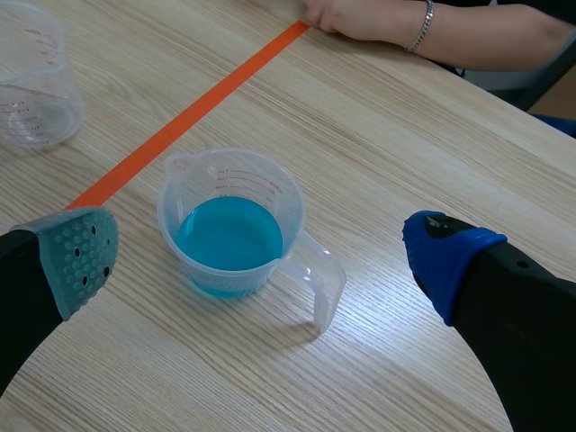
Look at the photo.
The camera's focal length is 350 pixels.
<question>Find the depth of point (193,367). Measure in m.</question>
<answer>around 0.252 meters</answer>
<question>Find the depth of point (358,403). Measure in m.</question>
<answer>around 0.261 meters</answer>
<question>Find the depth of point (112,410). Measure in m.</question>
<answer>around 0.230 meters</answer>
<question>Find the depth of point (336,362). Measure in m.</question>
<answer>around 0.272 meters</answer>
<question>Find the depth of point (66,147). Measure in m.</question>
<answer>around 0.319 meters</answer>
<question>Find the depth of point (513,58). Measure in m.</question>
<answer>around 0.458 meters</answer>
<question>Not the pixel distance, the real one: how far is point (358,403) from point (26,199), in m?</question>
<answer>around 0.312 meters</answer>
